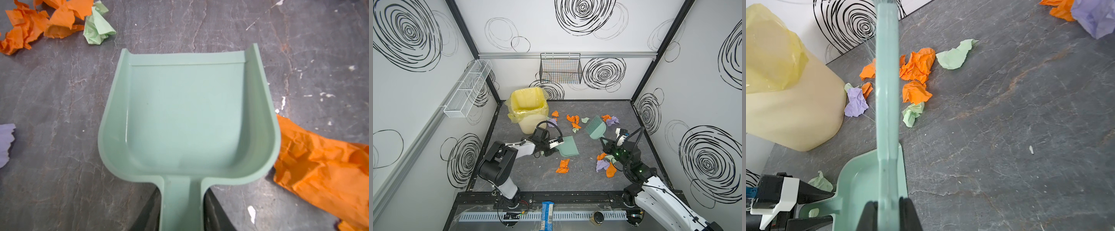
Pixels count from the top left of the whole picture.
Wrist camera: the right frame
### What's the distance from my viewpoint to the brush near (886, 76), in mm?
Close to 84 mm.

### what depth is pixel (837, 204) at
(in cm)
The depth is 33.8 cm.

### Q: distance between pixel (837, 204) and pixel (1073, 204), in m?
Approximately 0.313 m.

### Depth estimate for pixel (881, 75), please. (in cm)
It's roughly 8.4 cm from the lens.

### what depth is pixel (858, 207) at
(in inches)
13.5 in or so.

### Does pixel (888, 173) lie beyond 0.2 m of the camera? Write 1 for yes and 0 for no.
0

